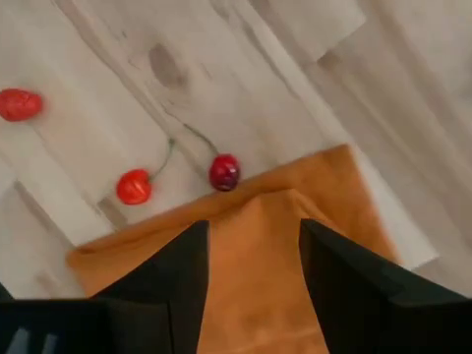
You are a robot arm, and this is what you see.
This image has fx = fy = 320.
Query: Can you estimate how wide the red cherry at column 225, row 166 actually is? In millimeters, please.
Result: Around 19 millimeters, I'd say.
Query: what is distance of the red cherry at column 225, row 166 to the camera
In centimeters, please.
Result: Maybe 20.1 centimeters.
